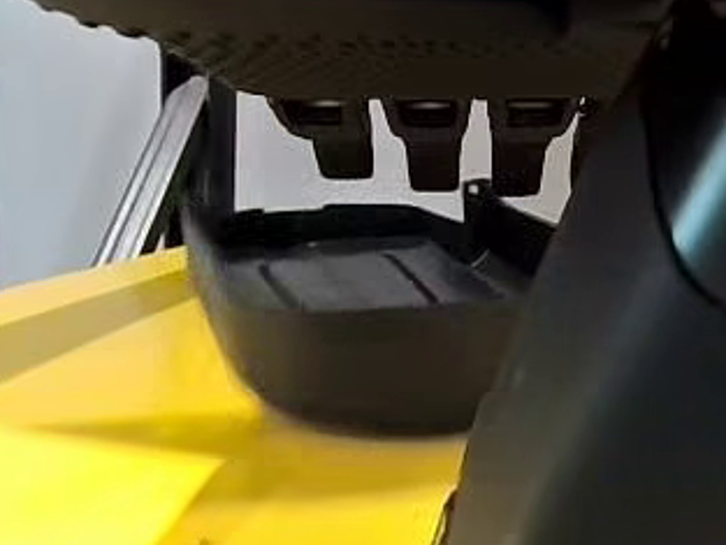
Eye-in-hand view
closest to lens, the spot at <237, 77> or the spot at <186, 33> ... the spot at <186, 33>
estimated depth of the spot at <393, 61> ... 83 millimeters
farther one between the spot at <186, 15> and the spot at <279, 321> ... the spot at <279, 321>
